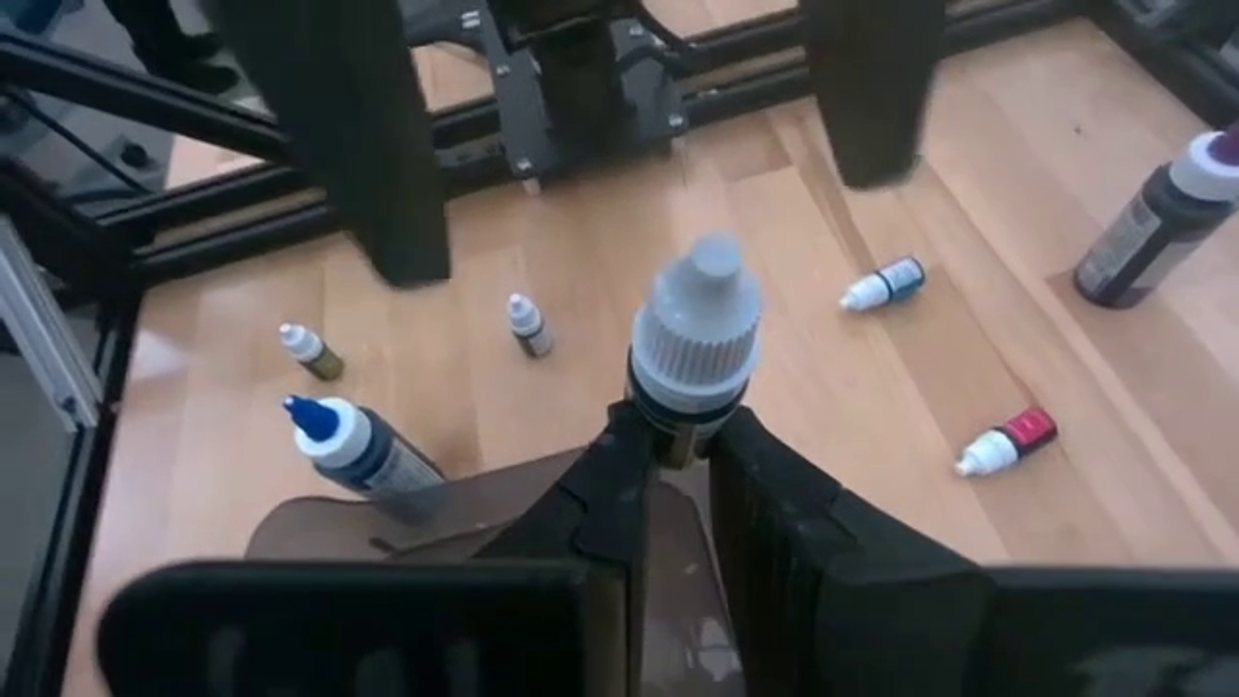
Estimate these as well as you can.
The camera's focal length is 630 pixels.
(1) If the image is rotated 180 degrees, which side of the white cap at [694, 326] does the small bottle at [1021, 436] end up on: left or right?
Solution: left
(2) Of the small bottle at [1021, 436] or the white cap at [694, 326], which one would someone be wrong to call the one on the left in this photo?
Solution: the small bottle
